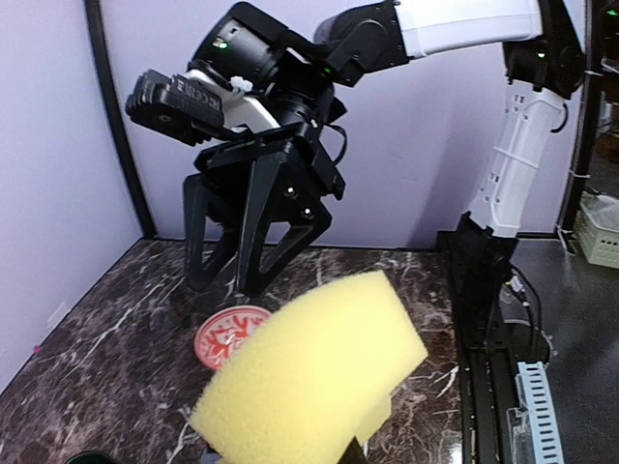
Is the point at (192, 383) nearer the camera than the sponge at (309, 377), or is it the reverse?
Looks like the sponge at (309, 377).
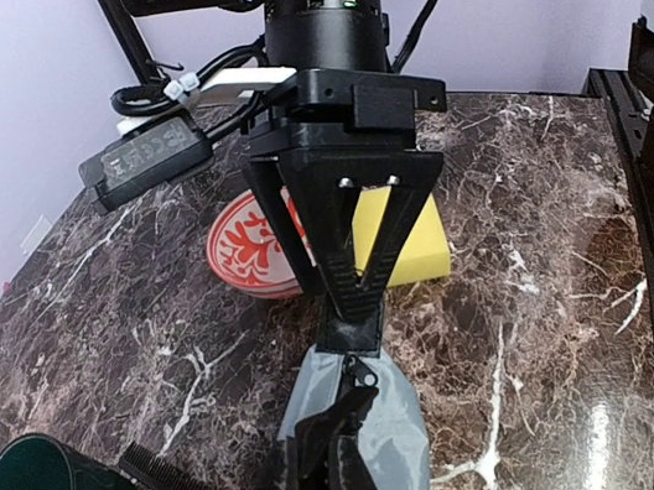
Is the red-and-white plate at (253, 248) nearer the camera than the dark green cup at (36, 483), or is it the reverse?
Looks like the dark green cup.
